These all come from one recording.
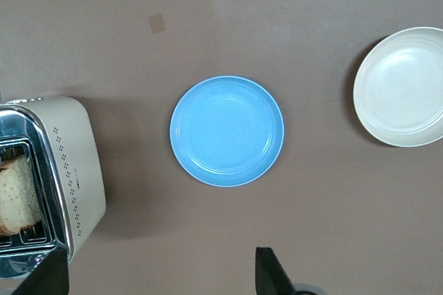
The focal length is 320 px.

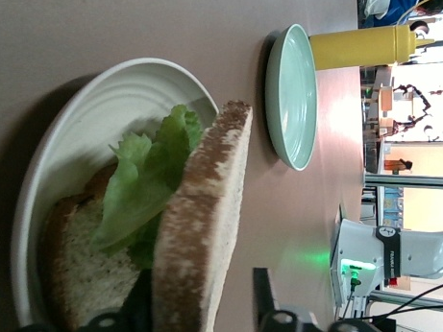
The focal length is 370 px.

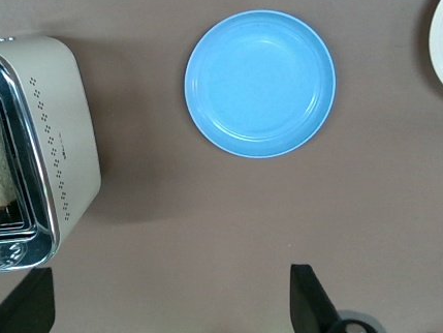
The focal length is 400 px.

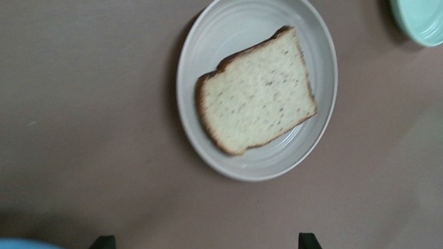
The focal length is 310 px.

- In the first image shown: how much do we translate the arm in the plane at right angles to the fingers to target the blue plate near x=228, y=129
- 89 mm right, then 36 mm up
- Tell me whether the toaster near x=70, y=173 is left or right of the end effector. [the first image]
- left
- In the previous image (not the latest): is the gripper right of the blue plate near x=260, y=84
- no
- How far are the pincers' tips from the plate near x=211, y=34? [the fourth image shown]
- 197 mm
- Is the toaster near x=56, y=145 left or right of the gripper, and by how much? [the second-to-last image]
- 150 mm left
